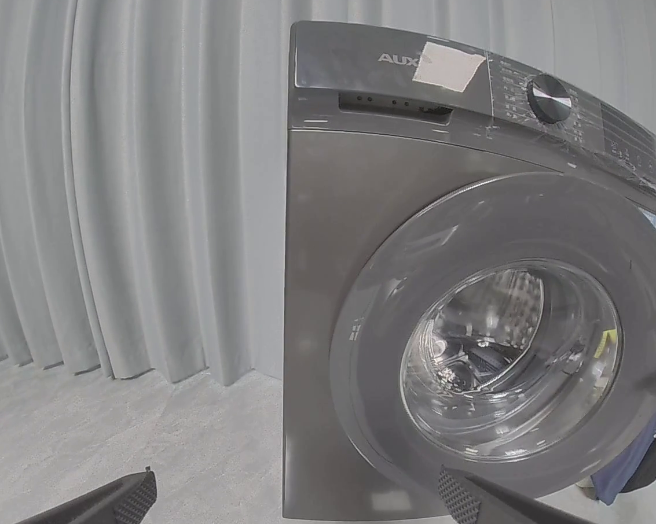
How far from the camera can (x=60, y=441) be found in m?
0.558

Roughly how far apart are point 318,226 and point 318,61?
0.173m

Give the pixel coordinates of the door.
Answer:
(522,344)

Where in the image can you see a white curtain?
(26, 168)

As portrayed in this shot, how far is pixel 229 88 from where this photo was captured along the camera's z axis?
756 millimetres

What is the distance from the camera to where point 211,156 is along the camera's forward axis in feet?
2.491

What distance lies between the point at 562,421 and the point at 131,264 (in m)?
1.147

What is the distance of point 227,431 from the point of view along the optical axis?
0.733 metres

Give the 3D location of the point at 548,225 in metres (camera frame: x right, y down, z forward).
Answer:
(0.269, -0.055, 0.333)

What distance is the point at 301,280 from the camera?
35.1 centimetres

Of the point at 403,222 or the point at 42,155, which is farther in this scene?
the point at 42,155

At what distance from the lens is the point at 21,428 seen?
552 millimetres

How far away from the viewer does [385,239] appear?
0.345 metres

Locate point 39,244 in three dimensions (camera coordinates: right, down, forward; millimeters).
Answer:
(-906, -103, 716)

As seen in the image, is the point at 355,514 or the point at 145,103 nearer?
the point at 355,514

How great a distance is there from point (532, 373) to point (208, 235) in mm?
811

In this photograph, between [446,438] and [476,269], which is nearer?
[476,269]

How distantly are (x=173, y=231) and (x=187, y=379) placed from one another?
52.2cm

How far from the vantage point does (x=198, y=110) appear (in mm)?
718
